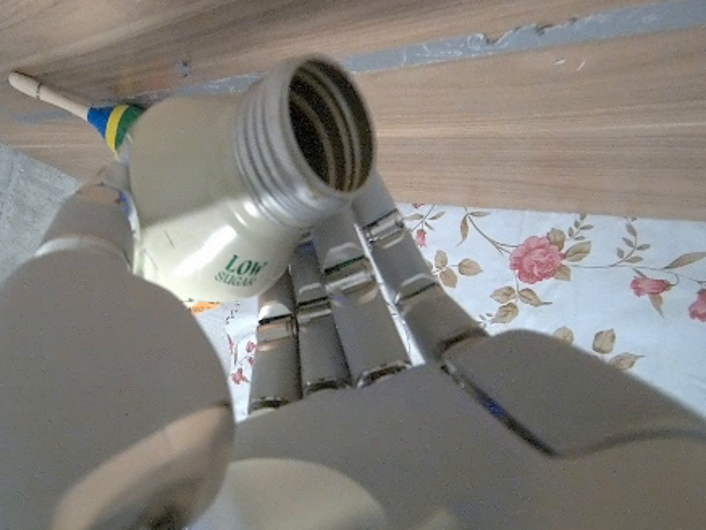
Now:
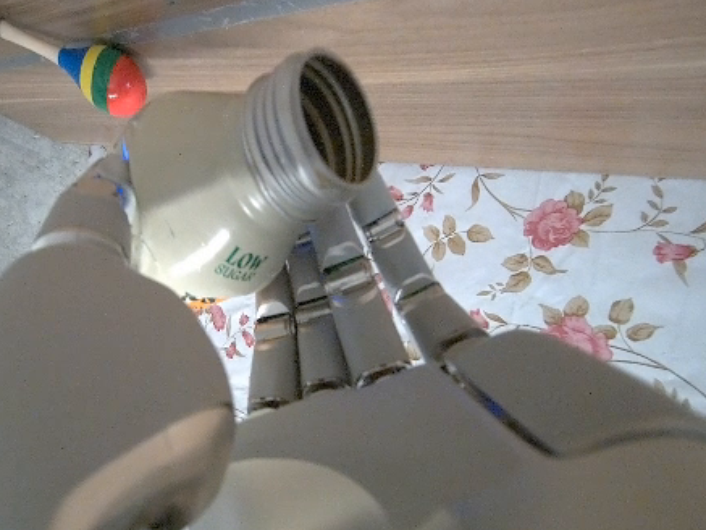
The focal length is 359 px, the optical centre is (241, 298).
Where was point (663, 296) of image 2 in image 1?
[641, 327]
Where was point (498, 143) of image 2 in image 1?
[480, 186]
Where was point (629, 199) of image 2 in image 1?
[606, 236]
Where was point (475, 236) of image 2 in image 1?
[466, 270]
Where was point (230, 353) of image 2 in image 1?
[236, 377]
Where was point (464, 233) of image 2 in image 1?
[455, 267]
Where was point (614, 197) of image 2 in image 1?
[592, 235]
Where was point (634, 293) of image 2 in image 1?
[615, 324]
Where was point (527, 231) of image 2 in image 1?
[513, 266]
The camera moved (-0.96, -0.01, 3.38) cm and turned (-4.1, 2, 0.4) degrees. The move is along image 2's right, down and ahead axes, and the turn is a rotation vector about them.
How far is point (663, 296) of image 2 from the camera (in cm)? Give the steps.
In image 1: (641, 327)
Lens distortion: small
Without the rotation = (641, 327) rotated by (4.1, -2, -0.4) degrees = (613, 298)
Shift in x = 613 - 663 = -50 px
Pixels from centre = 613 - 241 = 372 px
Depth = (focal length * move right - pixels from centre * move ahead) / shift = (359 * (-0.96) - 372 * 3.38) / (-50) = (-344.64 - 1257.36) / (-50) = -1602 / (-50) = 32.0 cm
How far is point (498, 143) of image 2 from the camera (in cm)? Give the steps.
In image 1: (480, 186)
Lens distortion: small, but non-square pixels can throw off triangulation
Estimated depth ~ 35.3 cm
